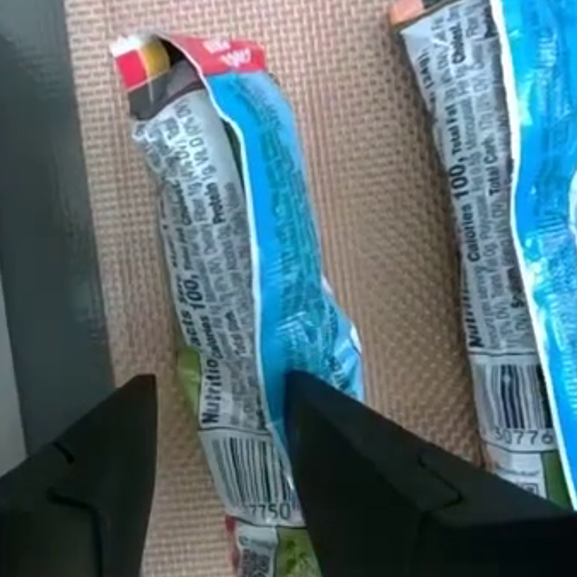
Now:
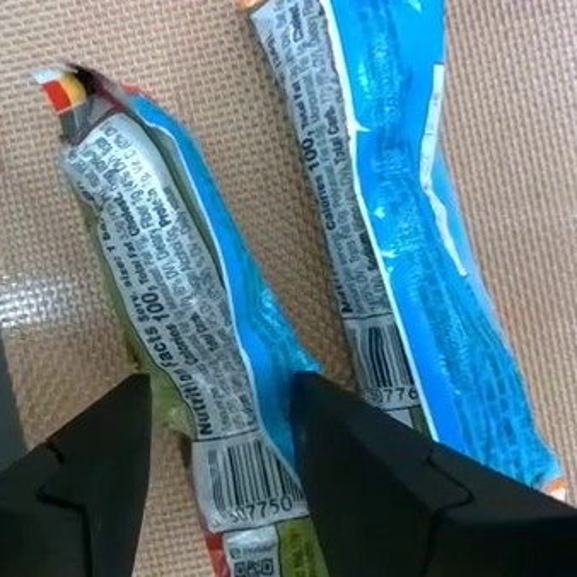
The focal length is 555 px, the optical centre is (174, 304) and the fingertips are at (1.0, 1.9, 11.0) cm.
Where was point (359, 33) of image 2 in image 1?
[532, 59]
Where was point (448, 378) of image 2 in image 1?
out of view
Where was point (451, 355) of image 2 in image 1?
out of view
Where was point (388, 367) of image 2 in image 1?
[522, 409]
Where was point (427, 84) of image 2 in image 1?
out of view
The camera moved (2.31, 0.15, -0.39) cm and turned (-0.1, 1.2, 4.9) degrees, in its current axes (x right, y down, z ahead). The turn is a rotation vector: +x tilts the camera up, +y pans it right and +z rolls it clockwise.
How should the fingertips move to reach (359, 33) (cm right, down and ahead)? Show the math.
Match in image 1: (532, 59)
Lens distortion: small
Corrected for the turn = (532, 59) rotated by (0.1, -1.2, -4.9) degrees = (494, 32)
Shift in x = 494 - 359 = 135 px
Pixels from centre = 494 - 174 = 320 px
Depth = (focal length * move right - pixels from centre * move ahead) / shift = (555 * 2.31 - 320 * (-0.39)) / 135 = (1282.05 - (-124.8)) / 135 = 1406.85 / 135 = 10.4 cm
Right of the camera = (x - centre x) * depth / focal length = (359 - 174) * 10.4 / 555 = 3.5 cm
Down from the camera = (y - centre y) * depth / focal length = (33 - 304) * 10.4 / 555 = -5.1 cm
Offset = (right, down, depth) - fingertips = (3.5, -5.1, 10.4) - (1.0, 1.9, 11.0) = (2.5, -7.0, -0.6) cm
Between the fingers? no
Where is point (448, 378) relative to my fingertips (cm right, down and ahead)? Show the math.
Match in image 1: out of view, so can't triangulate
Depth by eye: about 10.5 cm
Right of the camera = (x - centre x) * depth / focal length = (448 - 174) * 10.5 / 555 = 5.2 cm
Down from the camera = (y - centre y) * depth / focal length = (378 - 304) * 10.5 / 555 = 1.4 cm
Offset = (right, down, depth) - fingertips = (5.2, 1.4, 10.5) - (1.0, 1.9, 11.0) = (4.2, -0.5, -0.5) cm
Between the fingers? maybe
